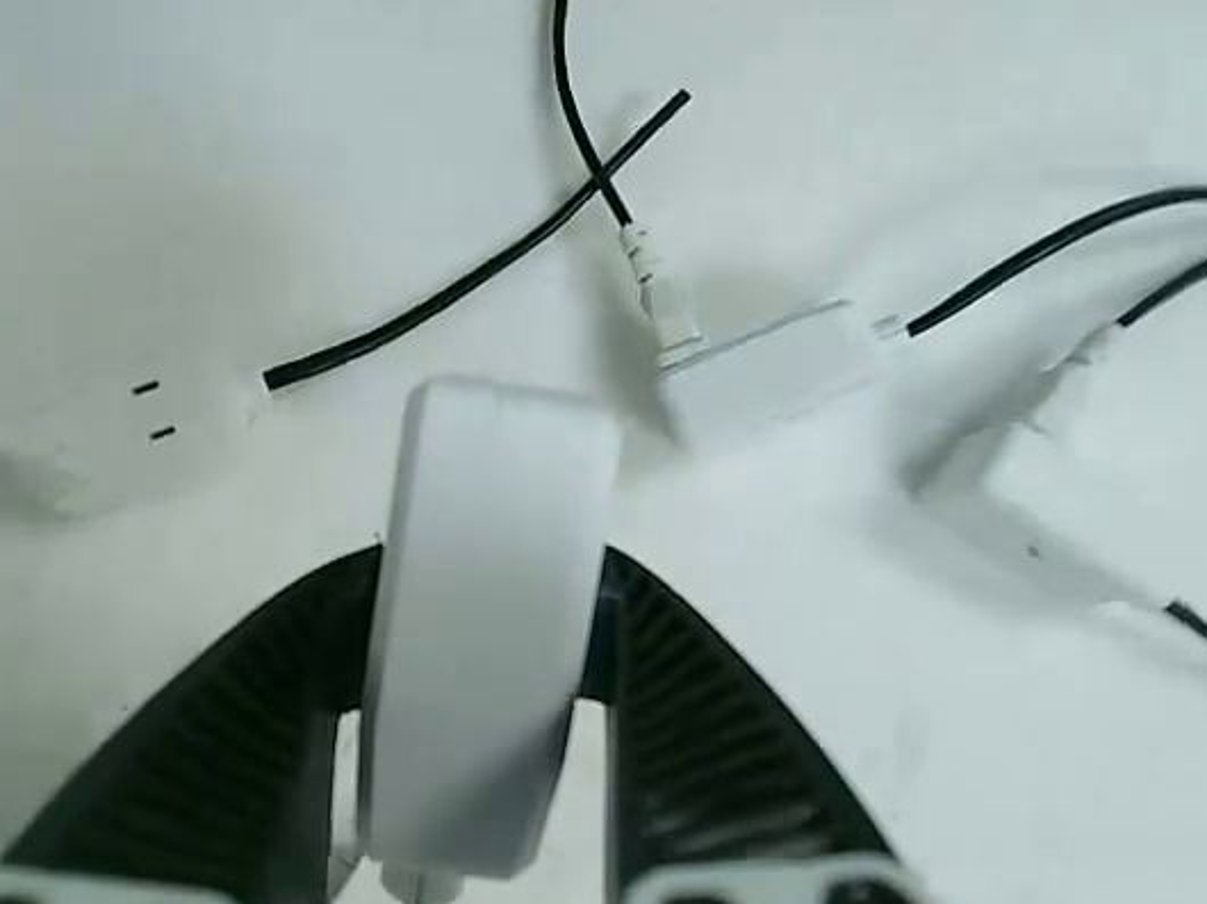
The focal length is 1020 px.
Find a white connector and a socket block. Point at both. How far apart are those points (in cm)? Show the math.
White connector: at (481, 636), depth ≈ 11.4 cm
Socket block: at (126, 436), depth ≈ 23.7 cm
Gap in the image plane ≈ 8.9 cm
Depth gap = 23.7 − 11.4 = 12.3 cm
Total distance = √(gap in the image plane² + depth gap²) = √(8.9² + 12.3²) = 15.2 cm
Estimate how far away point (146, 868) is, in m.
0.082
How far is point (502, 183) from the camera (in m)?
0.268
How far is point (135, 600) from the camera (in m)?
0.252
